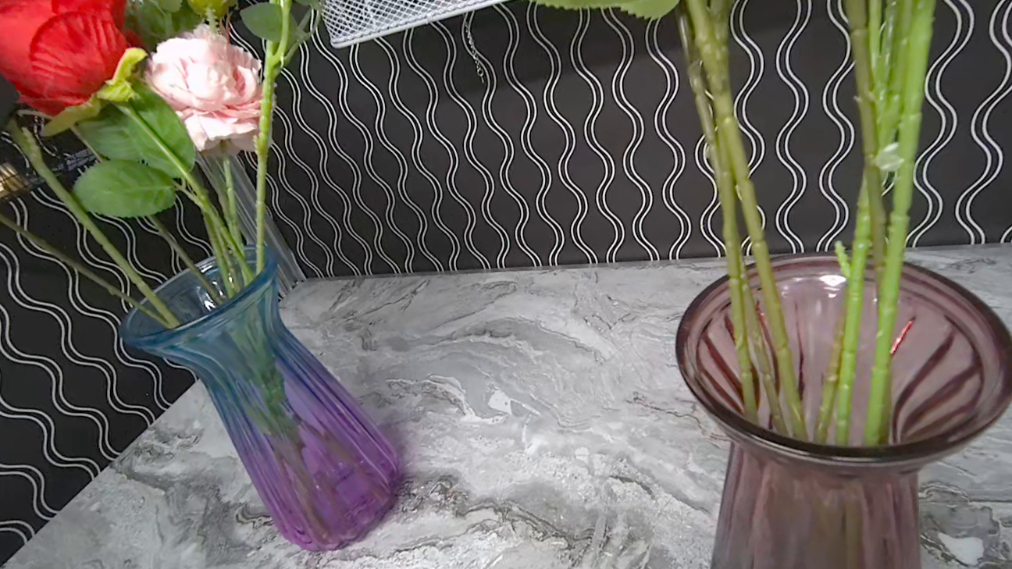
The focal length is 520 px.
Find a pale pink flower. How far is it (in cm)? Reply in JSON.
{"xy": [201, 72], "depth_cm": 30.9}
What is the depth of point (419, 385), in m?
0.569
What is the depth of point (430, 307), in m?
0.694
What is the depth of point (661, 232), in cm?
65.0
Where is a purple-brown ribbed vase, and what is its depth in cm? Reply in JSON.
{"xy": [321, 462], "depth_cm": 39.7}
